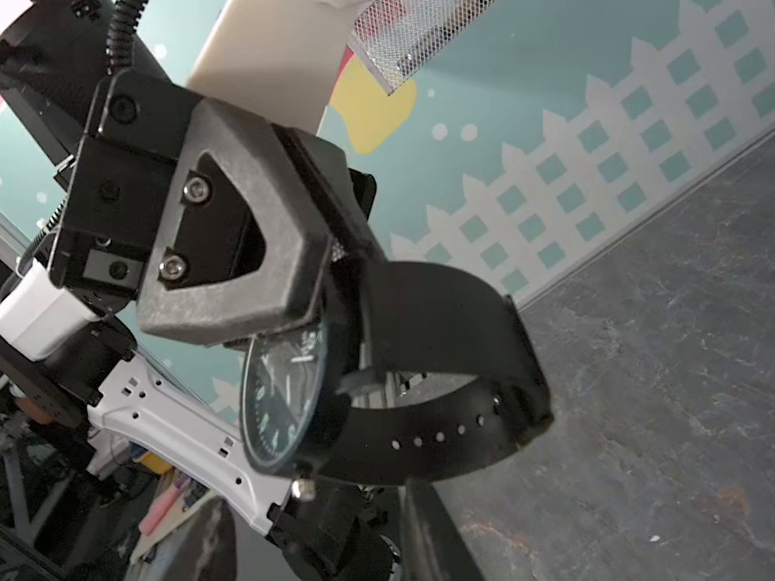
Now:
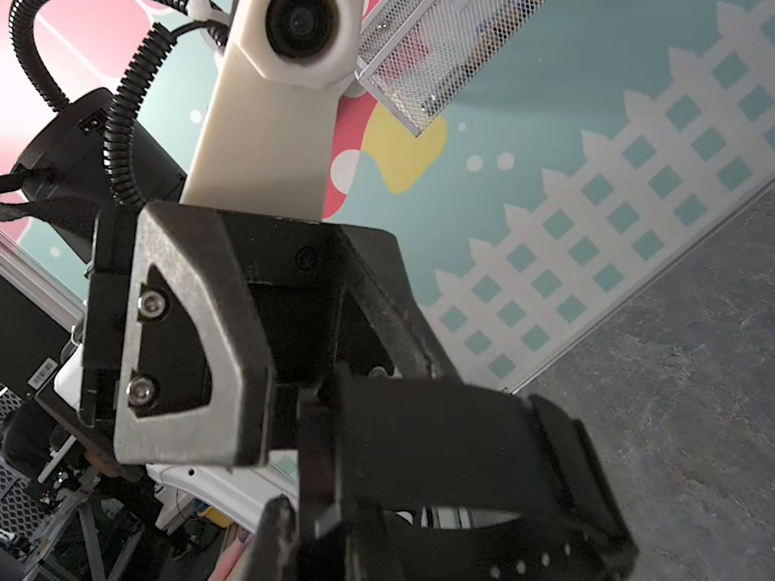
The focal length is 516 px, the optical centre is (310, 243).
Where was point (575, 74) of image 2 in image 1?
[543, 52]
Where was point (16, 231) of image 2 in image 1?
out of view
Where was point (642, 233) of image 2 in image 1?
[586, 215]
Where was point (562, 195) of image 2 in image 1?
[518, 171]
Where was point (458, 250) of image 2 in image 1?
[415, 216]
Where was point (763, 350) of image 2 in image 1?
[685, 328]
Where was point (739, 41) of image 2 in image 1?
[695, 39]
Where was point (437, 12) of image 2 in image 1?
out of view
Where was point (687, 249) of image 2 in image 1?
[627, 233]
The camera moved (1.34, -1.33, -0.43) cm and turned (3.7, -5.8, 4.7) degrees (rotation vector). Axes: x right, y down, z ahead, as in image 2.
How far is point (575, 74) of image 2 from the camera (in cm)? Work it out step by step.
Match in image 1: (543, 52)
Lens distortion: small, but non-square pixels can throw off triangulation
Depth ≈ 61.7 cm
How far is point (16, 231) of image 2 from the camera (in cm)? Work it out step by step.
Match in image 1: out of view, so can't triangulate
Depth ≈ 76.6 cm
